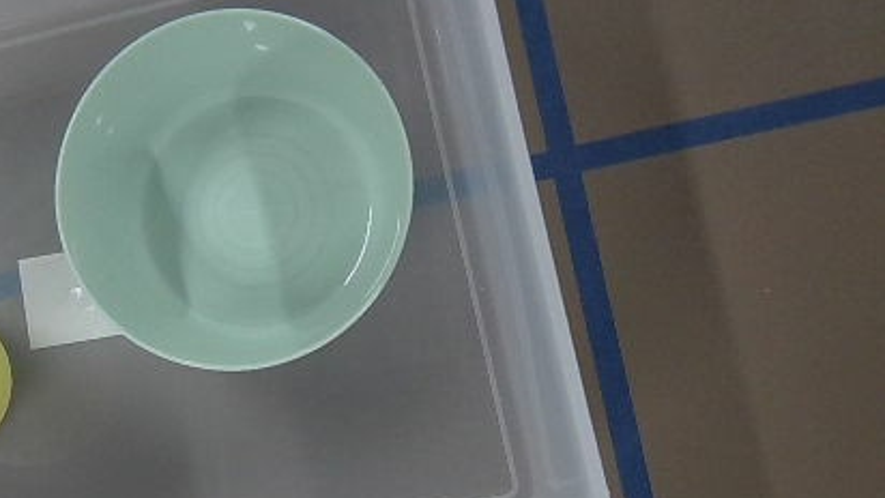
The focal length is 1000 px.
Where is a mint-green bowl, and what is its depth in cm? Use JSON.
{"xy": [233, 187], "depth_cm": 37.3}
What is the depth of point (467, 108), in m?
0.341
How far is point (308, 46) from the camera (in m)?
0.335
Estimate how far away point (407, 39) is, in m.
0.373
